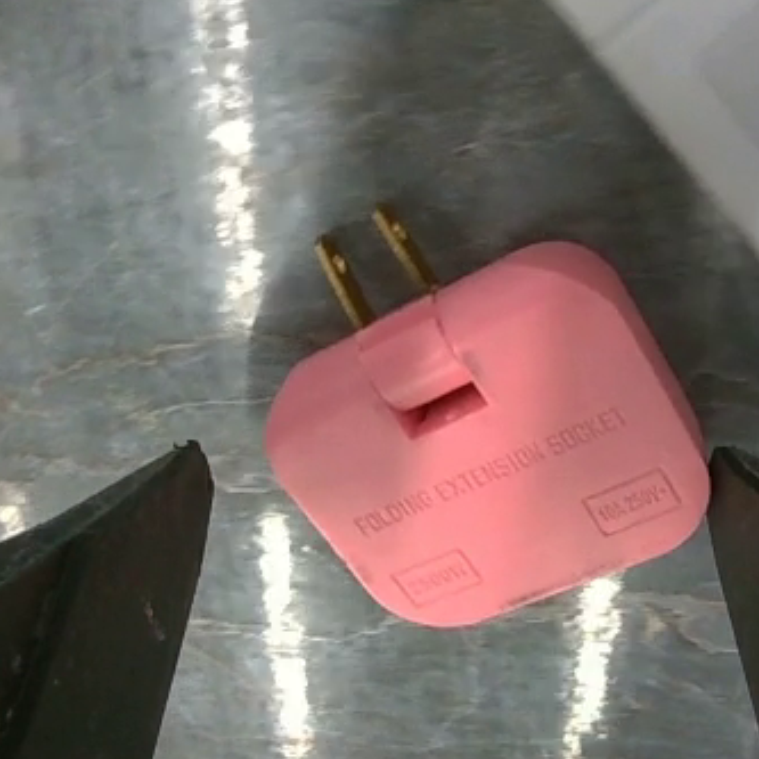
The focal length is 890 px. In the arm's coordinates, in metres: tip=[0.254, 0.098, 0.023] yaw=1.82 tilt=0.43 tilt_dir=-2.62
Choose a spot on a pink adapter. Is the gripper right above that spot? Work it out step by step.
Pink adapter: at (495, 450)
Spot straight below the gripper: (456, 474)
Error right in the picture ≈ 0.008 m
Error up in the picture ≈ 0.010 m
Picture right, in the arm's axes = (cos(yaw), sin(yaw)) = (cos(1.82), sin(1.82)) = (-0.247, 0.969)
Picture up, in the arm's axes = (-sin(yaw), cos(yaw)) = (-0.969, -0.247)
Move = error right × picture right + error up × picture up = 0.008 × (-0.247, 0.969) + 0.010 × (-0.969, -0.247) = (-0.012, 0.005) m
Goal = tip + move = (0.254, 0.098) + (-0.012, 0.005) = (0.242, 0.103) m
Distance to move = √((-0.012)² + 0.005²) = 0.013 m
Lined up (within 0.02 m)? 0.013 < 0.02, so yes
